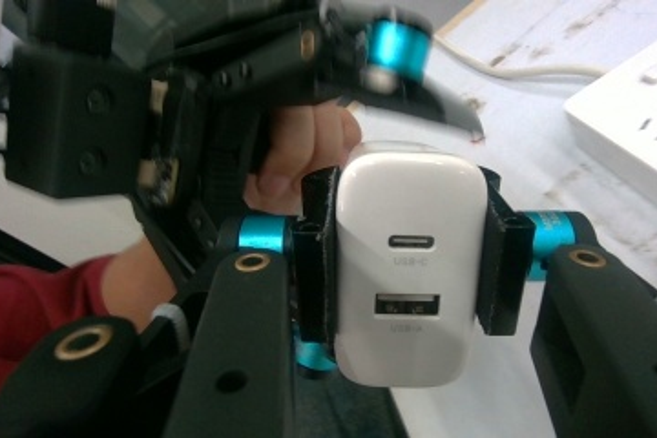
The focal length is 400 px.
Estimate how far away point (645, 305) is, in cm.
6.3
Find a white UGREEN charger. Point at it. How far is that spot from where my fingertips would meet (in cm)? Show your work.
Where the fingertips would meet: at (395, 241), depth ≈ 11.2 cm
White UGREEN charger: at (411, 198), depth ≈ 9.0 cm
Ahead = object depth - fingertip depth = 9.0 - 11.2 = -2.2 cm
Right of the fingertips ≈ 0.2 cm
Down from the fingertips ≈ -1.1 cm
Total distance = √(ahead² + right² + down²) = √((-2.2)² + 0.2² + (-1.1)²) = 2.5 cm
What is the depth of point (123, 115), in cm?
13.9
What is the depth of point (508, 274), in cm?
8.7
